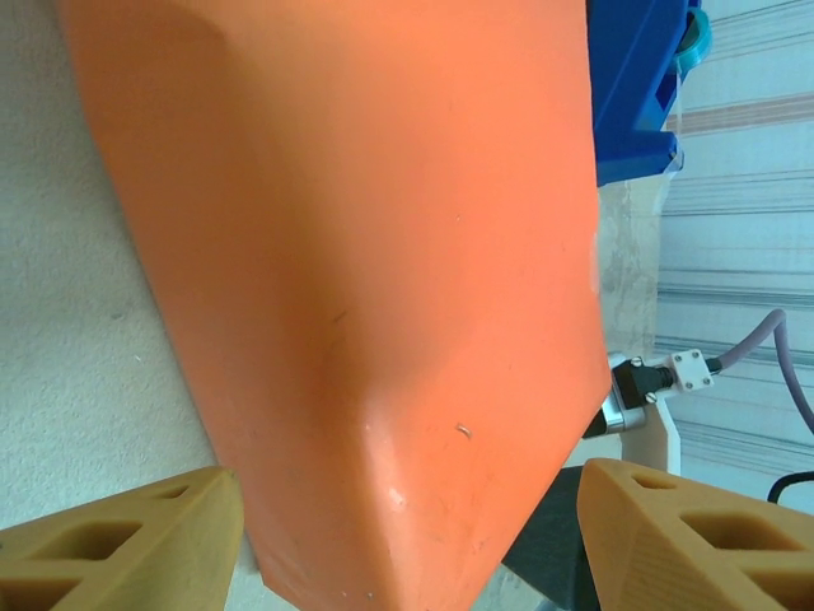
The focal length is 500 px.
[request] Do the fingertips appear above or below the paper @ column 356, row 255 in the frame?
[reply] The fingertips appear below the paper @ column 356, row 255 in the frame.
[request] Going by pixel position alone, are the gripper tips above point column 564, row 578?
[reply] Yes.
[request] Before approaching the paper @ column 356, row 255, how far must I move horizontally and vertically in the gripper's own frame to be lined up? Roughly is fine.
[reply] Move 1 centimetre to the left and 4 centimetres up.
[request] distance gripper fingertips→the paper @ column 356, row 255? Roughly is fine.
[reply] My estimate: 4 centimetres.
